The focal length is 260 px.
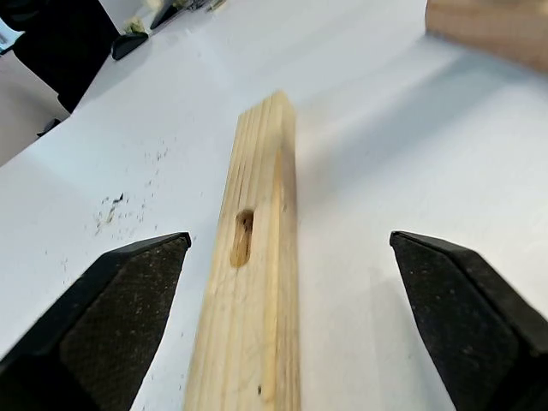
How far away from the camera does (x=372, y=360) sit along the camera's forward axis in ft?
0.315

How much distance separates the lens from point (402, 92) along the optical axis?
6.93 inches

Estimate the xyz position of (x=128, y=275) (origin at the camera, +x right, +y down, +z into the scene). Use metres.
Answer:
(-0.038, 0.014, 0.065)

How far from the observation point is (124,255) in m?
0.068

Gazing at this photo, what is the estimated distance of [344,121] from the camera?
18.5 centimetres

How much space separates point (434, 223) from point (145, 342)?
11.9 cm

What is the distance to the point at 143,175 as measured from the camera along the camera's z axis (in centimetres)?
26.1

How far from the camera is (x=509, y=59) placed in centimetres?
14.7

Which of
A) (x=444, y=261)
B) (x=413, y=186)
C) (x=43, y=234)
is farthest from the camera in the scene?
(x=43, y=234)

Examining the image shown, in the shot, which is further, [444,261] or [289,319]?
[289,319]

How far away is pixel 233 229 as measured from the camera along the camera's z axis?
13.1 centimetres

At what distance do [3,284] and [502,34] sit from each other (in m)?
0.437

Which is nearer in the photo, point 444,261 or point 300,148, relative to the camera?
point 444,261

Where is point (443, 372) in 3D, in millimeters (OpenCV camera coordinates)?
(42, 39, 68)

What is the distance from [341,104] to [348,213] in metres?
0.103

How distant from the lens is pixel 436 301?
70mm

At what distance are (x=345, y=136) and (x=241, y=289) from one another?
12.4 centimetres

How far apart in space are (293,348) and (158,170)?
22.0 centimetres

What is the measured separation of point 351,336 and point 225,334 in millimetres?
50

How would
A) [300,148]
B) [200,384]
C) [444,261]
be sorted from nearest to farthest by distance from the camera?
[444,261], [200,384], [300,148]

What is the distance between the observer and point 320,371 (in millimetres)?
101

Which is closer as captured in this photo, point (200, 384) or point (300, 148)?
point (200, 384)

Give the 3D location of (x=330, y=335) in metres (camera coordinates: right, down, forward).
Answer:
(0.020, 0.047, 0.107)
